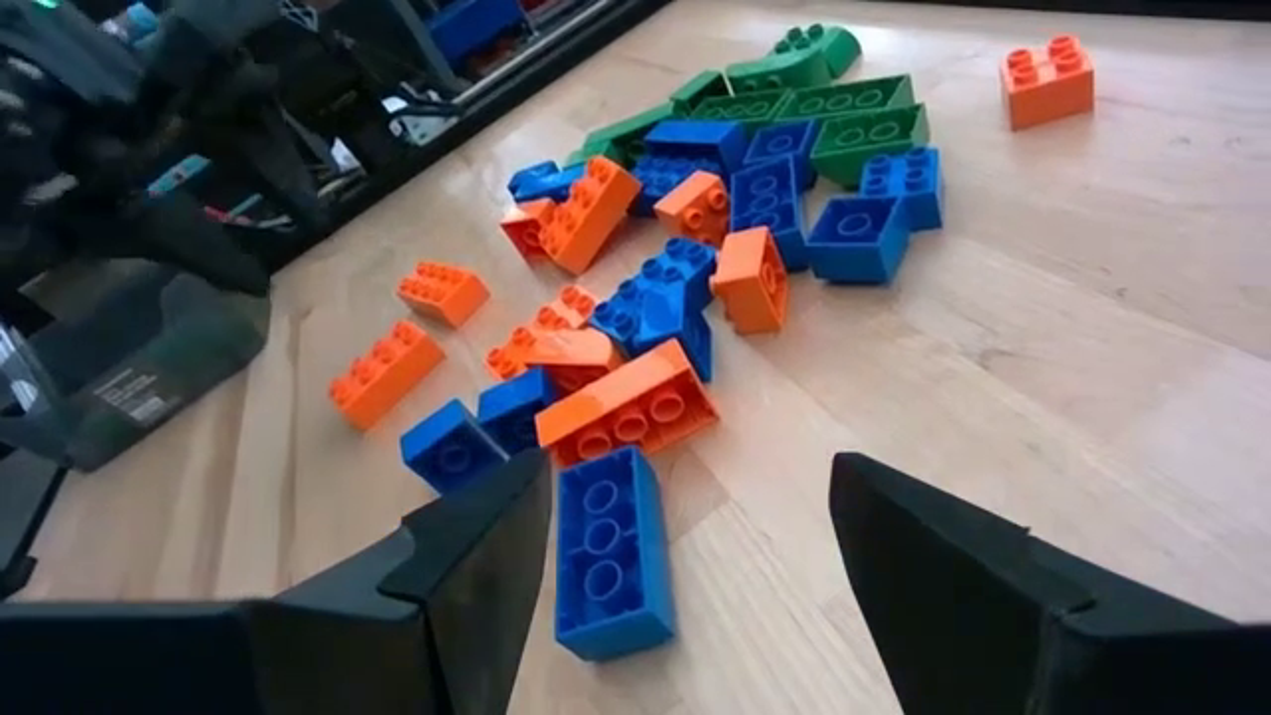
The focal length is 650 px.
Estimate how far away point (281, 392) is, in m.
0.45
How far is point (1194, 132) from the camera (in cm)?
24.6
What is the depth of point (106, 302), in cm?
56.6
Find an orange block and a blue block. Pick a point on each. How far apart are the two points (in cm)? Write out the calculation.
Orange block: at (386, 374), depth ≈ 36.7 cm
Blue block: at (616, 604), depth ≈ 19.6 cm
Offset in the image plane ≈ 15.3 cm
Depth offset = 36.7 − 19.6 = 17.1 cm
Straight-line distance = √(offset in the image plane² + depth offset²) = √(15.3² + 17.1²) = 22.9 cm
